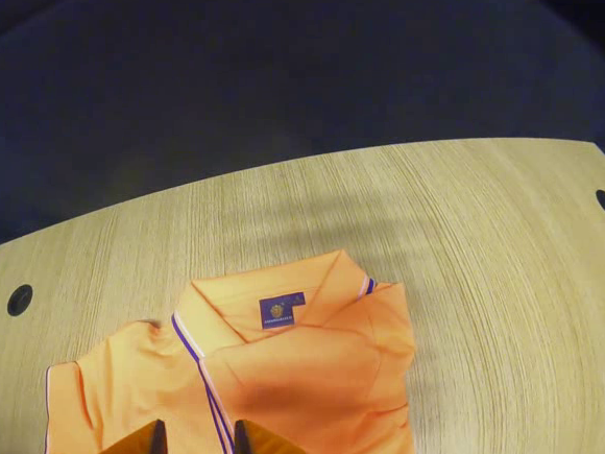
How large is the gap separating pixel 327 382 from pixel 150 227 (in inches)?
11.52

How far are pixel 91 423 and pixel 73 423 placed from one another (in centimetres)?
2.4

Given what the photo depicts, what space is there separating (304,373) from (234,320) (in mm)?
85

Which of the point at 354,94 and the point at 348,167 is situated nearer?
the point at 354,94

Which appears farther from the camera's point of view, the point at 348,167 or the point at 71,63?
the point at 348,167

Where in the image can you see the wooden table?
[512, 320]

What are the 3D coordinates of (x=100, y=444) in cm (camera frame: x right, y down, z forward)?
(-17.1, 22.6, 20.1)

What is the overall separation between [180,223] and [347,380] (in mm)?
272

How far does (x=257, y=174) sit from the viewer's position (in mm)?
419

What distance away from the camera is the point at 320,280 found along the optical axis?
0.307 m

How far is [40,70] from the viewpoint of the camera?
0.218 m

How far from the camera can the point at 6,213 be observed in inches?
14.96

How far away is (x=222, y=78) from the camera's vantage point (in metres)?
0.296

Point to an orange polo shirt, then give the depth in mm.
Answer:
(314, 373), 246 mm

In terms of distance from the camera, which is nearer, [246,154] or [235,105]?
[235,105]

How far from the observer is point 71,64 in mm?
228

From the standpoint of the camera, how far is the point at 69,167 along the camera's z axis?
345 mm

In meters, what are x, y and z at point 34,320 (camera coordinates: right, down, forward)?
(-0.330, 0.125, 0.302)

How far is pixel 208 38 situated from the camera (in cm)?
25.1
